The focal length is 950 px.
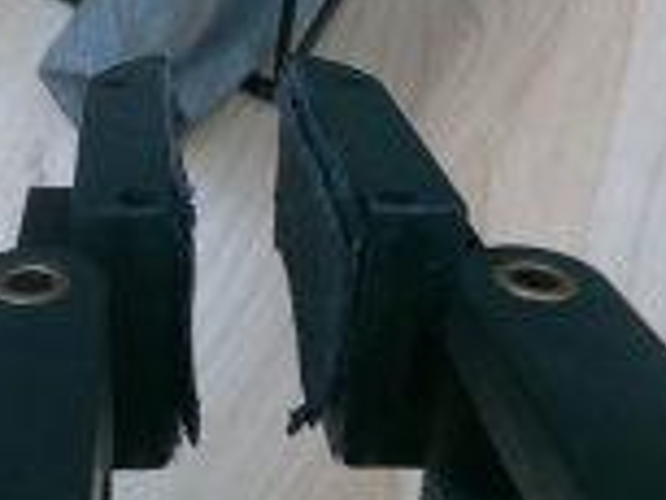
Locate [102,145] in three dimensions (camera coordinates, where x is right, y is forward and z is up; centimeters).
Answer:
(-2.3, 9.1, 1.0)

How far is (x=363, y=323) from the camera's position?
0.278ft

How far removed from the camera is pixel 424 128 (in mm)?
227

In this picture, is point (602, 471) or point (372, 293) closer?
point (602, 471)

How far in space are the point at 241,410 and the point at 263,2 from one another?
0.093 meters

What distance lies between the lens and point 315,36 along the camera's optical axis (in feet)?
0.760

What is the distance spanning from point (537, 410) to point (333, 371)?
2.6 cm

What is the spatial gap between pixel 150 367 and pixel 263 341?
0.429 ft

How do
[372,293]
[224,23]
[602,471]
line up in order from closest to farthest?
[602,471] → [372,293] → [224,23]

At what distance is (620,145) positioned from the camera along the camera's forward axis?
8.82 inches

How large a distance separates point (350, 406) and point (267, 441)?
0.126 meters

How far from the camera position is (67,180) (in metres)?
0.227

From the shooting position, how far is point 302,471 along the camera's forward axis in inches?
8.21

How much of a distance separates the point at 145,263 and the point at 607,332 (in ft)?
0.121

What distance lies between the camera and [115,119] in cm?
9.6

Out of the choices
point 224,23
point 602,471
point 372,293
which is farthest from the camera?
point 224,23

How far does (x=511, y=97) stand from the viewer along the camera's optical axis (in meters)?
0.228

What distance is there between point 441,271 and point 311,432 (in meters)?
0.132

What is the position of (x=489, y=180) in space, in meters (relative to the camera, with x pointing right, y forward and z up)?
(0.034, 0.223, 0.016)

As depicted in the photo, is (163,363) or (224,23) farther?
(224,23)

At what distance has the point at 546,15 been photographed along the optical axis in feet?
0.763

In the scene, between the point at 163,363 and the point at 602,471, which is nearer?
the point at 602,471

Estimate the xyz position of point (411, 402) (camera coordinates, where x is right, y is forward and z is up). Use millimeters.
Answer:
(6, 88, -13)
